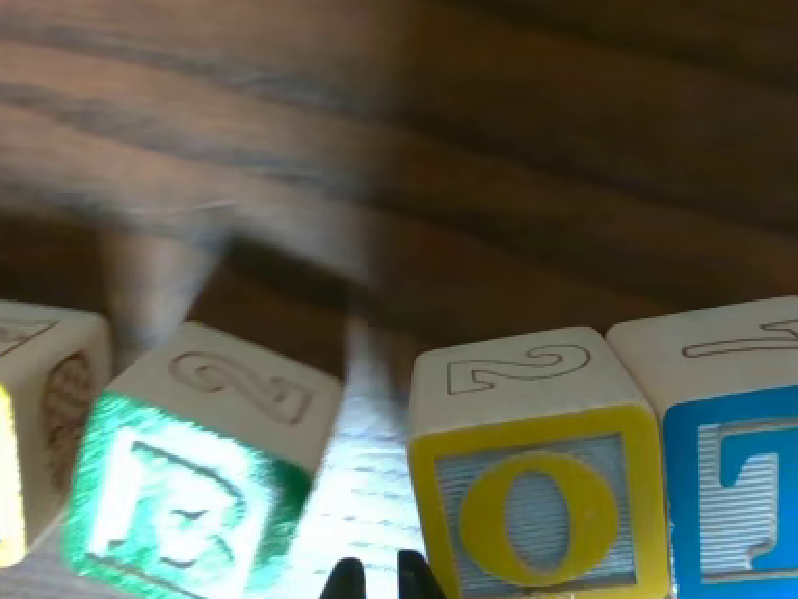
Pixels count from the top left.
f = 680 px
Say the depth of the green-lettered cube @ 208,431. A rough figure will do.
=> 9 centimetres.
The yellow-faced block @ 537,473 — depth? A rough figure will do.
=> 8 centimetres.
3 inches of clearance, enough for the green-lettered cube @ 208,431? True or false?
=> True.
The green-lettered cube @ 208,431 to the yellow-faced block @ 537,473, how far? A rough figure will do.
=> 4 centimetres.
